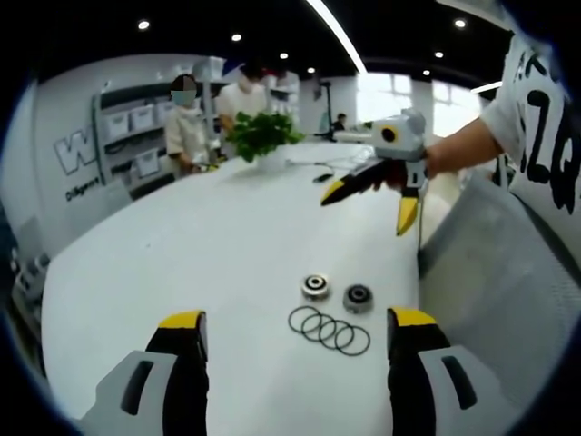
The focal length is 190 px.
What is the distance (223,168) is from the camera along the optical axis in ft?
3.65

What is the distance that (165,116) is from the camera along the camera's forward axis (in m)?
1.54

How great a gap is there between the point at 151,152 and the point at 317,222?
226.2cm

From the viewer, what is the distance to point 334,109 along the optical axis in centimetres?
408.8

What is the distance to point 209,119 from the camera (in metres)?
2.08

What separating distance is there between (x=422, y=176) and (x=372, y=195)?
1.177ft

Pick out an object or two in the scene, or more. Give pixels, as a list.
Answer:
- rings (328, 330)

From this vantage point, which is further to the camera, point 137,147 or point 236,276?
point 137,147

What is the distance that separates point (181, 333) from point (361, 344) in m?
0.20

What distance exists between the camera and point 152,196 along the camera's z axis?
80.2cm

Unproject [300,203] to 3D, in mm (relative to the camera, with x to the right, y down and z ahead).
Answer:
(17, -58, 555)

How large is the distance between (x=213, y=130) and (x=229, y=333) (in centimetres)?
258.0

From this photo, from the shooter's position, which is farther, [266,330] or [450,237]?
[450,237]

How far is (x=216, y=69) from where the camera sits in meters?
1.92

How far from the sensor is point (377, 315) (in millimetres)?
223

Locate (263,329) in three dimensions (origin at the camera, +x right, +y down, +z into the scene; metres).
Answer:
(-0.040, 0.138, 0.222)

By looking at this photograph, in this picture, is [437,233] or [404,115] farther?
[437,233]

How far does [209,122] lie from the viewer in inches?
82.11
